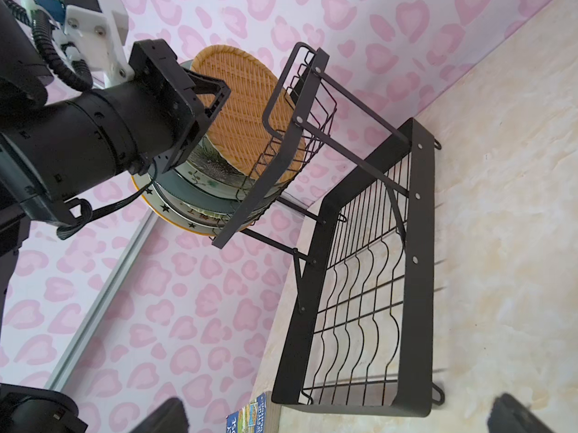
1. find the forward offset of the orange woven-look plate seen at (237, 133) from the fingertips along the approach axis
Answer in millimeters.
Approx. 360 millimeters.
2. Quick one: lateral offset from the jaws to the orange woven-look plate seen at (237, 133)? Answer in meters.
0.123 meters to the left, approximately.
